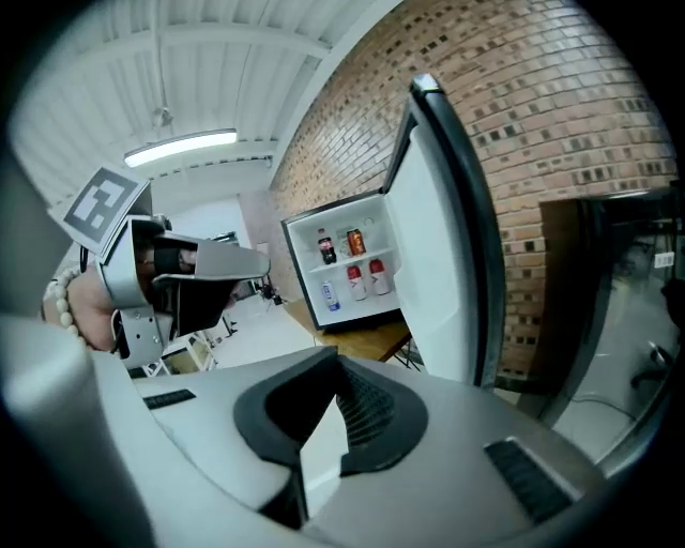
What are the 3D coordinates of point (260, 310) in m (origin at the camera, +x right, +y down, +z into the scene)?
(-2.109, 1.199, 4.023)

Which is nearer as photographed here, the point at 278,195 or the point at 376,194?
the point at 376,194

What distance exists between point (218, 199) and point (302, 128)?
443.3 centimetres

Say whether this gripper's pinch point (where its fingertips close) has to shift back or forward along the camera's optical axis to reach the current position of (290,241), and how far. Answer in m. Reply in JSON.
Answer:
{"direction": "forward", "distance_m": 0.491}

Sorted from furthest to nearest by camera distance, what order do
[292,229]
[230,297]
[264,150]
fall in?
1. [264,150]
2. [292,229]
3. [230,297]

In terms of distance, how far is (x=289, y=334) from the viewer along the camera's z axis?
234.2cm

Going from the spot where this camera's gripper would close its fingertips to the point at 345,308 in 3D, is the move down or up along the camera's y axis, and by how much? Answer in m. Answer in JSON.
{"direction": "down", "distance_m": 0.139}

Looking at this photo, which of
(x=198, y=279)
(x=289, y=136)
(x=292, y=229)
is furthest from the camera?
(x=289, y=136)

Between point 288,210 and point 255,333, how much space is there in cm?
224.2

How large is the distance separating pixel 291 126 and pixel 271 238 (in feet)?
7.96

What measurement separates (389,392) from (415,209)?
293 millimetres

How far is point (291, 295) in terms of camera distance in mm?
3637

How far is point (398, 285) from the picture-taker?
19.53 inches

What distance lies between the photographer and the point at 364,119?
0.86m

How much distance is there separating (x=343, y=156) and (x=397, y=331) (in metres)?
1.26

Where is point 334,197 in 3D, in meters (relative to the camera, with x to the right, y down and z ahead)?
(-0.042, -0.615, 1.381)

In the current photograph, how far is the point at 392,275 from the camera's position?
731 millimetres

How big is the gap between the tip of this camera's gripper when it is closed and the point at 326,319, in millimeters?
583

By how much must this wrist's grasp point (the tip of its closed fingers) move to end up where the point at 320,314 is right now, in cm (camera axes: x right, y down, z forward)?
(-7.2, 14.8, 55.7)

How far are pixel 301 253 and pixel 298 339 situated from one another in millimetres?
1862

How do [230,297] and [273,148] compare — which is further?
[273,148]

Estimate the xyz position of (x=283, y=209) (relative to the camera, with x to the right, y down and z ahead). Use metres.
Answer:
(-0.892, -0.909, 2.426)

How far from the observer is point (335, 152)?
1.17 meters

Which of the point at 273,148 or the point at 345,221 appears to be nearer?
the point at 345,221

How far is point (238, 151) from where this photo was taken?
5.908 ft

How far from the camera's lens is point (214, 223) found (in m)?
4.22

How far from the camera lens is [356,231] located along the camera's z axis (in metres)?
0.68
